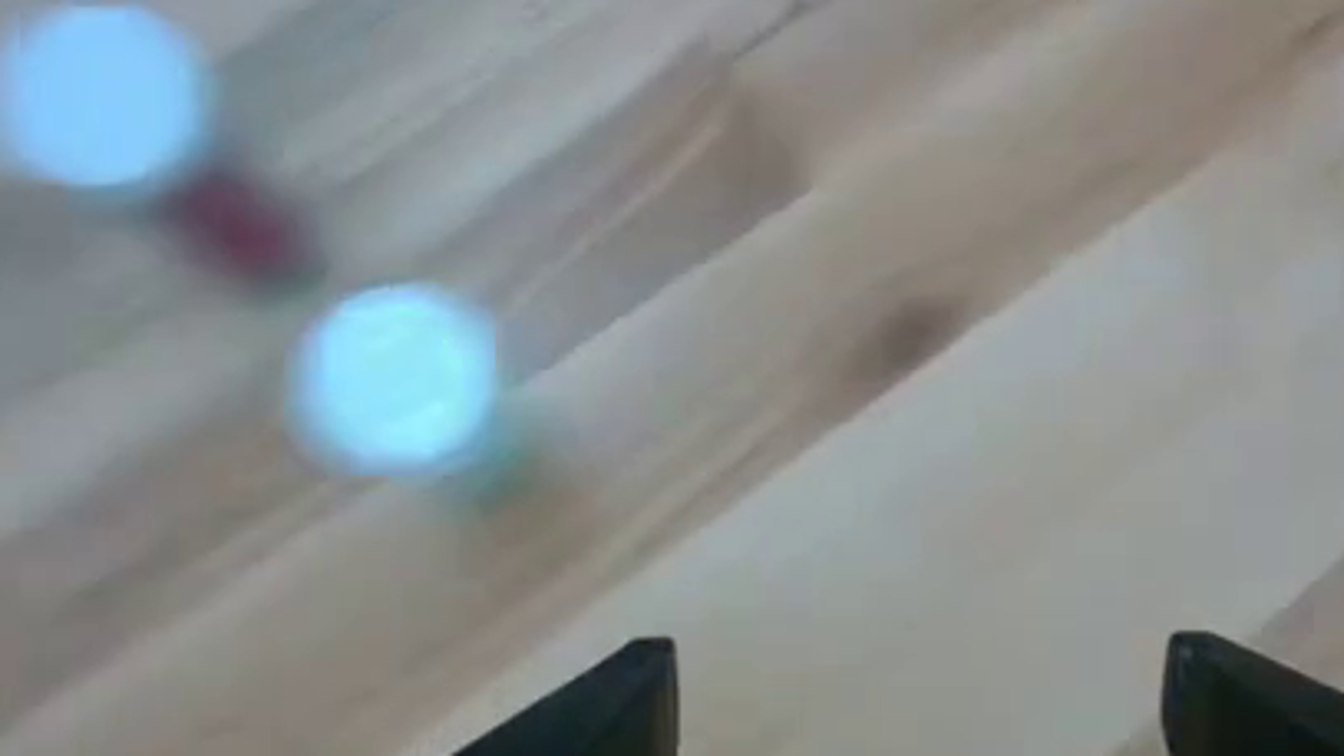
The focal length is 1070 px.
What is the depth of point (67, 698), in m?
0.19
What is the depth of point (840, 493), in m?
0.22
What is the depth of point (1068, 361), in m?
0.23
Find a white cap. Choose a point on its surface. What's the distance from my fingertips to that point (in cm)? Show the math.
Where the fingertips would meet: pixel (922, 686), depth ≈ 11.0 cm
White cap: pixel (97, 74), depth ≈ 14.5 cm
Ahead = object depth - fingertip depth = 14.5 - 11.0 = 3.5 cm
Right of the fingertips ≈ -11.0 cm
Down from the fingertips ≈ -7.7 cm
Distance = √(ahead² + right² + down²) = √(3.5² + (-11.0)² + (-7.7)²) = 13.9 cm
